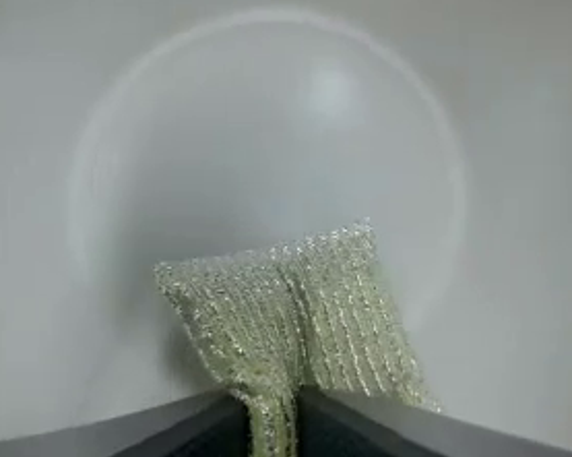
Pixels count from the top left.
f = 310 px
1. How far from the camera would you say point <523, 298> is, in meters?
0.116 meters
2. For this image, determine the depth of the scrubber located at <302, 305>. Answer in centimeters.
11.3 centimeters
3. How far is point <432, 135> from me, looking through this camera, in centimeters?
12.8 centimeters
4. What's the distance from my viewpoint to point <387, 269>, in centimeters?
12.0 centimeters
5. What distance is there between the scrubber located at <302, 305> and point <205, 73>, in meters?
0.112 meters
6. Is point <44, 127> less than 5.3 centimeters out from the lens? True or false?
False
